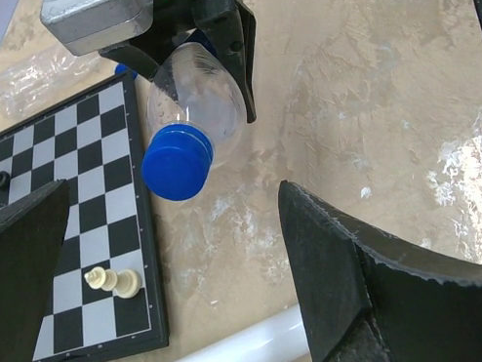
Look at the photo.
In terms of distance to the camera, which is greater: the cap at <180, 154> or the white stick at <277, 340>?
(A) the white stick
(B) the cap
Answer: (A) the white stick
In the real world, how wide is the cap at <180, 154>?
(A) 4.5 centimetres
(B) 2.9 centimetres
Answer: (B) 2.9 centimetres
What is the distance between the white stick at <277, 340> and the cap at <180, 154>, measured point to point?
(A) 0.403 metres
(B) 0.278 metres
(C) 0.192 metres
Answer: (C) 0.192 metres
